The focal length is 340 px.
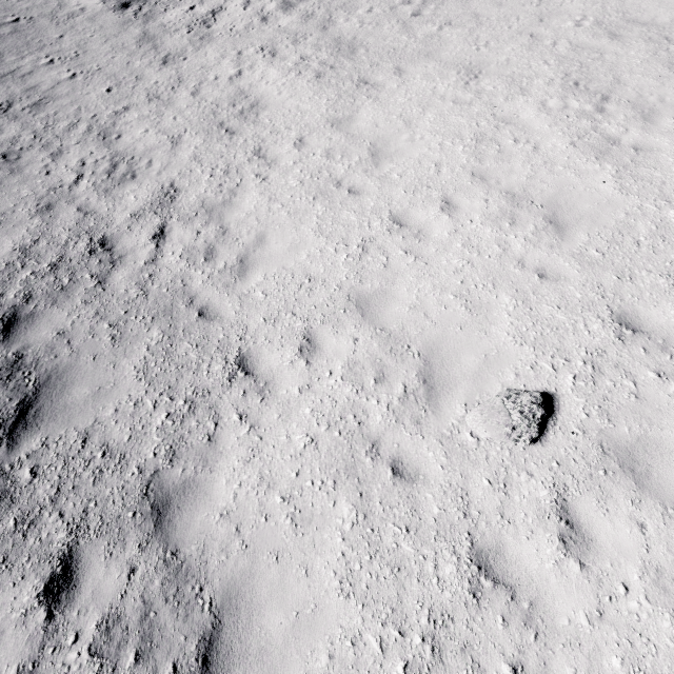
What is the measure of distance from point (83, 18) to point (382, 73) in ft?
36.0

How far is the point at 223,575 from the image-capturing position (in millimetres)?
3947

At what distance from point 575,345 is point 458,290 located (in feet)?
6.32

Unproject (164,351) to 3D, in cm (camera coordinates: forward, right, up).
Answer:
(557, -284, -23)

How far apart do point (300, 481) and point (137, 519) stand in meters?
2.07

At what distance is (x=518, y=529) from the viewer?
158 inches

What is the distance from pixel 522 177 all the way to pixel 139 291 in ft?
26.3

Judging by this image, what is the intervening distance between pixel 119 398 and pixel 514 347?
6.06 m

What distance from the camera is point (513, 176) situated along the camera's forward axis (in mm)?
7141

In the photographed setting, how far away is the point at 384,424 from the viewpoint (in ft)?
15.8

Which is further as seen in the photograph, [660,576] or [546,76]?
[546,76]

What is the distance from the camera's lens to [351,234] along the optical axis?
6.79 metres

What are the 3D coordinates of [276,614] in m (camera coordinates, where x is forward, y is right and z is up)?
(3.72, -0.67, -3.07)

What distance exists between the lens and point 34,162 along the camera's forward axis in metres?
7.99

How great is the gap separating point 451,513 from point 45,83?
14.6m

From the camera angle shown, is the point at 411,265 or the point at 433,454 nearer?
the point at 433,454

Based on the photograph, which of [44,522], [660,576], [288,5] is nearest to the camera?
[660,576]

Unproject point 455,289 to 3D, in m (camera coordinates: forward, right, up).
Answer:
(5.86, 2.06, 0.83)

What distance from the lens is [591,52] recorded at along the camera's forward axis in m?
9.17

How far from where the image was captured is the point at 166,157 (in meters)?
8.30

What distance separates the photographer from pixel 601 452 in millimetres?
4336

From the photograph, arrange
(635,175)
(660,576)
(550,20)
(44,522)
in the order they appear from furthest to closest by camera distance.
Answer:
(550,20) → (635,175) → (44,522) → (660,576)
